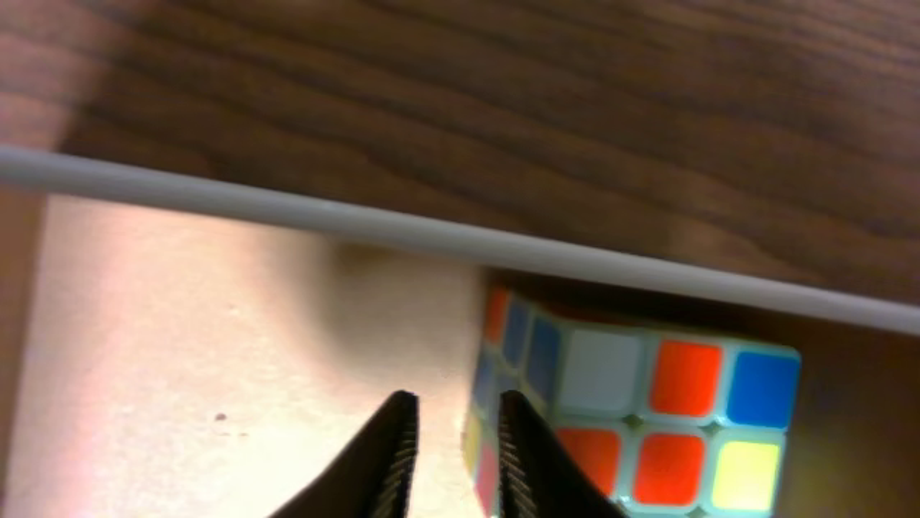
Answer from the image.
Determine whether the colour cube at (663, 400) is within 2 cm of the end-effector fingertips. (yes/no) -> no
